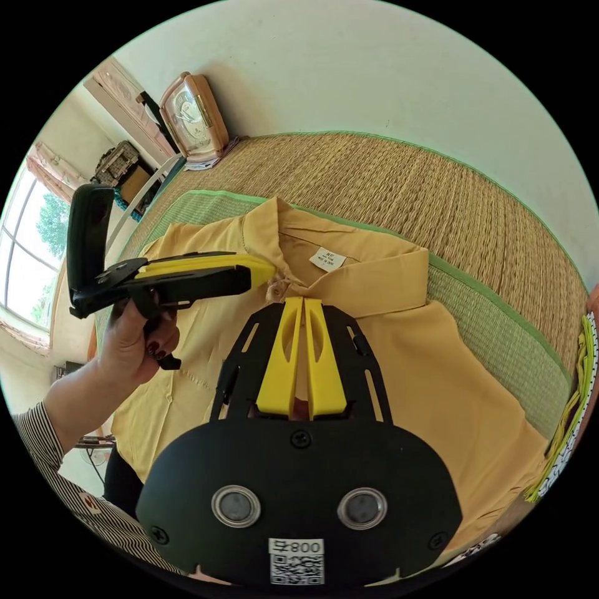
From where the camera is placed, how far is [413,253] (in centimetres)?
14.7

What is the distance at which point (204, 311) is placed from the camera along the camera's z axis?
0.810 ft

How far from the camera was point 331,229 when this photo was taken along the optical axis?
0.220m

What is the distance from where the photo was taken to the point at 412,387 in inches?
5.52

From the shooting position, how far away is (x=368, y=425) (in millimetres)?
47

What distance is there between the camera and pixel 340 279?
0.548 ft

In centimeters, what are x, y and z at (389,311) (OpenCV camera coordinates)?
(8.5, 0.7, 15.8)

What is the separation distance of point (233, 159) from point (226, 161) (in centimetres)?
3.2

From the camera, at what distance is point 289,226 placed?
0.240 metres

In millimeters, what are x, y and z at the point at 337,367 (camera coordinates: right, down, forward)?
(15, 28, 73)

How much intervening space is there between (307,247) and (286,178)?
0.192m

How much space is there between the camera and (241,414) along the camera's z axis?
0.178ft

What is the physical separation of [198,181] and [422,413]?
77.2cm

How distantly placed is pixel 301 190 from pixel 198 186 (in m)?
0.409

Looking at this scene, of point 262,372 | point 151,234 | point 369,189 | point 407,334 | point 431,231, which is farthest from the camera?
point 151,234

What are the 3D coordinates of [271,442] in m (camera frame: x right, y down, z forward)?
(-0.010, 0.042, 0.043)

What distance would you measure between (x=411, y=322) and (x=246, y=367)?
0.151 meters

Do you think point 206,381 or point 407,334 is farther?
point 206,381

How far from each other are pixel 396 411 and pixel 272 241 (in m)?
0.228

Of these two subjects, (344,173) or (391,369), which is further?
(344,173)

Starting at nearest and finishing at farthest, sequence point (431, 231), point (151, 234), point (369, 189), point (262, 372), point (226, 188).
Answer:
1. point (262, 372)
2. point (431, 231)
3. point (369, 189)
4. point (226, 188)
5. point (151, 234)

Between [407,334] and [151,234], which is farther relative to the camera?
[151,234]

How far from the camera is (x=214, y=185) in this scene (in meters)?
0.387
